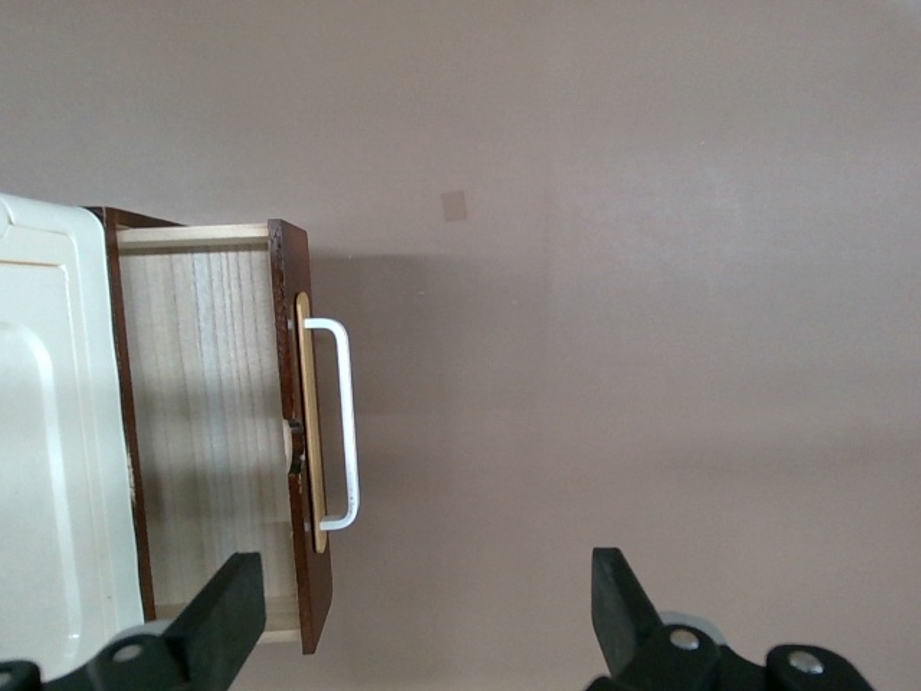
[INFO] the white bar handle relative offset (hand frame): Left: 9.9 cm, up: 3.2 cm, forward: 26.5 cm
